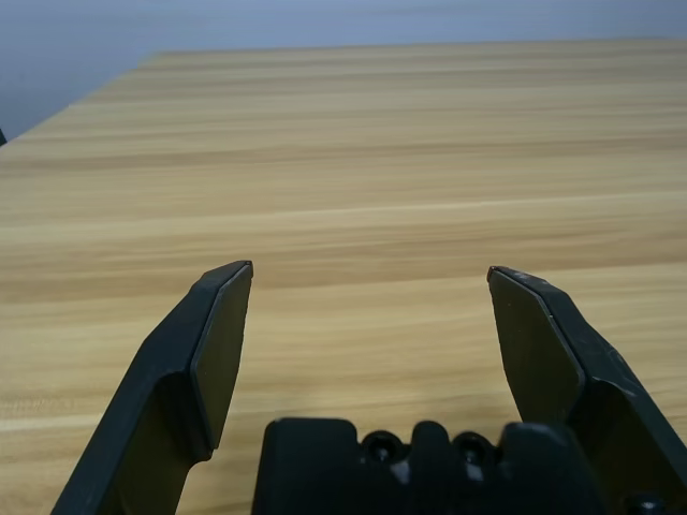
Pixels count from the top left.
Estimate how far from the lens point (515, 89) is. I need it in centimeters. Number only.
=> 61.0
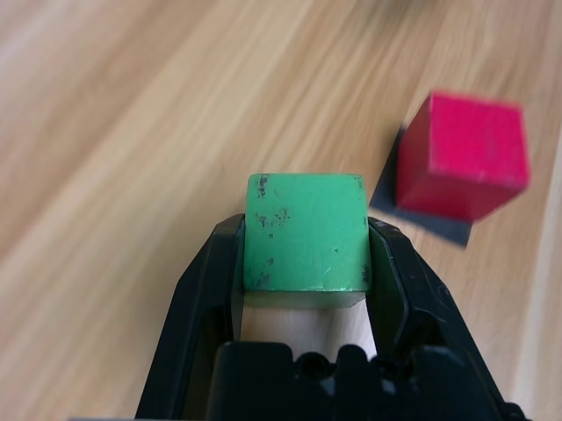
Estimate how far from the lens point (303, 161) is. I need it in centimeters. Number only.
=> 17.8
